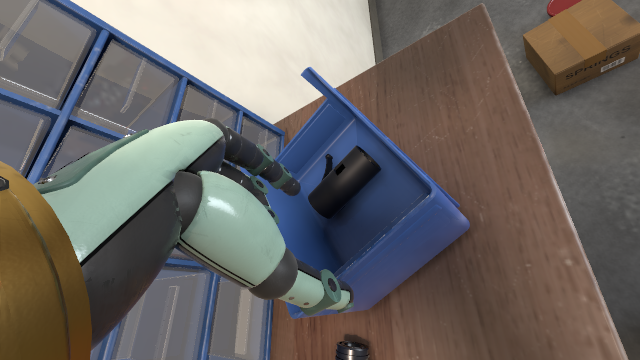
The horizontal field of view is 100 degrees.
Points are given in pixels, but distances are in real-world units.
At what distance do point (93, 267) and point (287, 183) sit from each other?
0.124m

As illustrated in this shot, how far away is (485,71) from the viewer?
0.769 ft

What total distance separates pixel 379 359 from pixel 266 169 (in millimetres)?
178

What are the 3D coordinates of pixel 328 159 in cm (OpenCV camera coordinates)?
(1.0, -2.3, 30.7)

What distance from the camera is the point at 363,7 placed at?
4.801 feet

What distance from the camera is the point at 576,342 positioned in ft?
0.492

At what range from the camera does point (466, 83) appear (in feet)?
0.794

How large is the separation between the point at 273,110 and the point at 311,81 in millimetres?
402

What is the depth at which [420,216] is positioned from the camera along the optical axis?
0.478 feet

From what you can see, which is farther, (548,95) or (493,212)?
(548,95)

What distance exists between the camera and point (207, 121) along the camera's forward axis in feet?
0.371

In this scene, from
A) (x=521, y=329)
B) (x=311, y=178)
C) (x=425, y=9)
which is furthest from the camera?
(x=425, y=9)

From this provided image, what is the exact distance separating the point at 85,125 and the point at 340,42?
1.039 meters

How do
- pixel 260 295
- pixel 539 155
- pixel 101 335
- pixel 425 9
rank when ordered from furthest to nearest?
pixel 425 9 > pixel 539 155 > pixel 260 295 > pixel 101 335

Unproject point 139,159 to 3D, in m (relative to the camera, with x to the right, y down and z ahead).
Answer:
(-0.045, -0.005, 0.067)

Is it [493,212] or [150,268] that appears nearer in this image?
[150,268]

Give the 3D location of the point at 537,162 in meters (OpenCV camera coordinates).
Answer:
(0.152, -0.012, 0.189)

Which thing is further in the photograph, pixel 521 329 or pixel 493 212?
pixel 493 212

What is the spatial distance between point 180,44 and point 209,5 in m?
0.151

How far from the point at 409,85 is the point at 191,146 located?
25.5cm

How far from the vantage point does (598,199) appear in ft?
2.436

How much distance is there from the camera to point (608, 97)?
0.799 m

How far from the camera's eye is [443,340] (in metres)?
0.190
